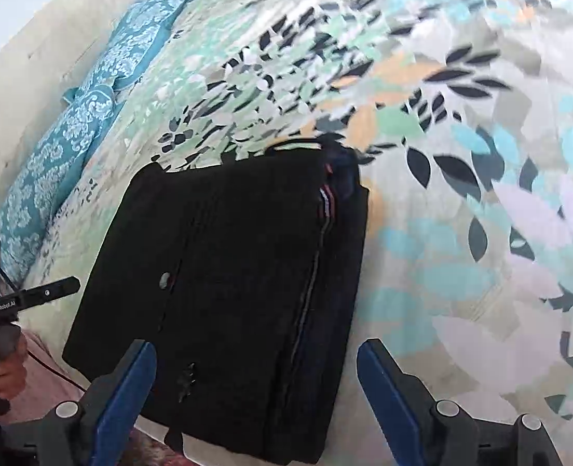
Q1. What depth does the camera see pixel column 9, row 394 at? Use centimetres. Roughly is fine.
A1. 23

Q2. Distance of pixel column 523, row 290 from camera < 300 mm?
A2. yep

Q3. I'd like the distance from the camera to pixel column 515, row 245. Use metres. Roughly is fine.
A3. 0.14

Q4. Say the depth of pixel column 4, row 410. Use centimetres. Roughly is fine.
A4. 22

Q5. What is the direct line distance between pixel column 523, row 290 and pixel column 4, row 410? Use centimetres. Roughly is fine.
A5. 49

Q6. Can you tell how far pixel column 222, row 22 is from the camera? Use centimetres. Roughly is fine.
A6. 66

